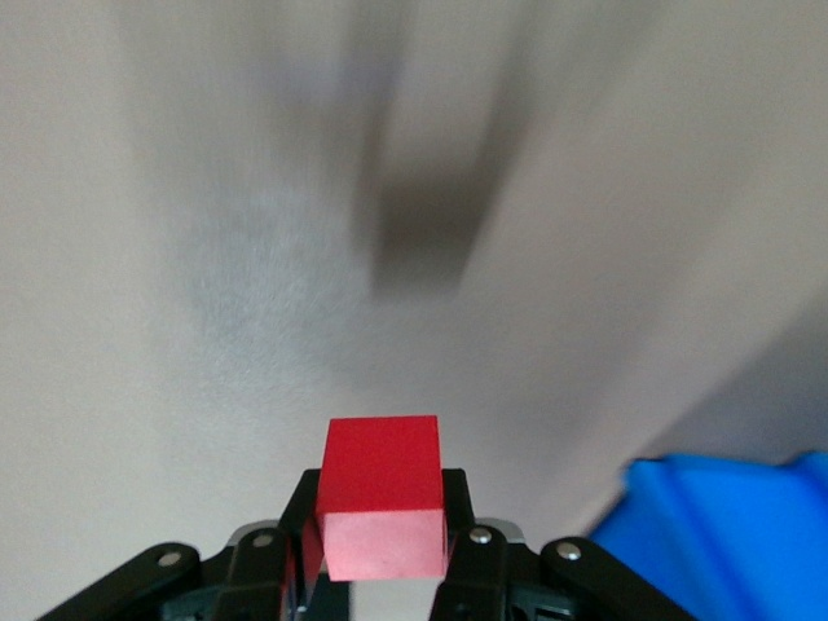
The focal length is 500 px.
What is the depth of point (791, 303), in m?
0.243
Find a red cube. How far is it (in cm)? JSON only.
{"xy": [381, 514], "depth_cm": 13.3}
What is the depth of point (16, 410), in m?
0.233
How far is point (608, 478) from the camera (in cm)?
32.3
